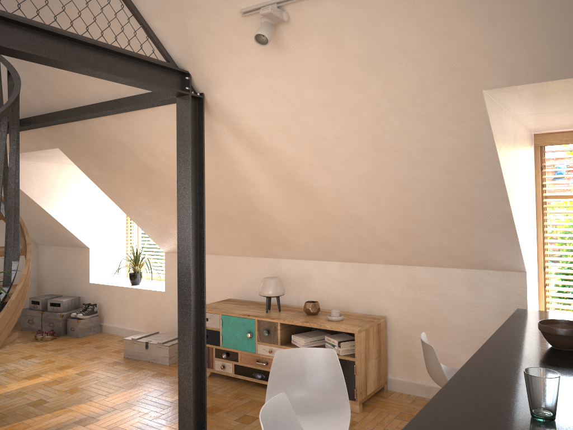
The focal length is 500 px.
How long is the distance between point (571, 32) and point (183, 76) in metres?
2.27

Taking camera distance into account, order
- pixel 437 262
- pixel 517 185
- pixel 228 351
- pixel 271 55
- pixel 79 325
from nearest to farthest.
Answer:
pixel 271 55 → pixel 517 185 → pixel 437 262 → pixel 228 351 → pixel 79 325

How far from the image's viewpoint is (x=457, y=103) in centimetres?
275

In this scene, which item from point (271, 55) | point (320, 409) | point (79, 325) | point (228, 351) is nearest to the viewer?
point (320, 409)

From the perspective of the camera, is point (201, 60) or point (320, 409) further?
point (201, 60)

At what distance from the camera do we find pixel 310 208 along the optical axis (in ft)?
13.3

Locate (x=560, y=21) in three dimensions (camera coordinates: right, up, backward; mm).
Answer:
(1225, 769, -2212)

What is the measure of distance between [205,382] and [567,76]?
2828 millimetres

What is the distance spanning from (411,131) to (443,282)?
5.23 ft

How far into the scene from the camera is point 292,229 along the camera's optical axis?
4.43 meters

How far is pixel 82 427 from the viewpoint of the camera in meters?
3.62

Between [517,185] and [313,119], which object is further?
[517,185]

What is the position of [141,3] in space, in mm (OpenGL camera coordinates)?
(-877, 1148, -2994)

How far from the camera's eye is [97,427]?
11.9 feet

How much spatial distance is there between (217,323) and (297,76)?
2.61 m

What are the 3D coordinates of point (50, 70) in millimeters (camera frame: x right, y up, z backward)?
(-1835, 959, -3849)

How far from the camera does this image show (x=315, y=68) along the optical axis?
115 inches

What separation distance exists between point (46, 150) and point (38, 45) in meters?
2.71

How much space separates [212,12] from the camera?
9.36ft

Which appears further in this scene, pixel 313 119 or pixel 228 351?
pixel 228 351

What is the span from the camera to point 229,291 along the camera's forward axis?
17.4 ft

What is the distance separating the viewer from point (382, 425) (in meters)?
3.59

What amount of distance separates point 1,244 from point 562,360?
23.2 feet
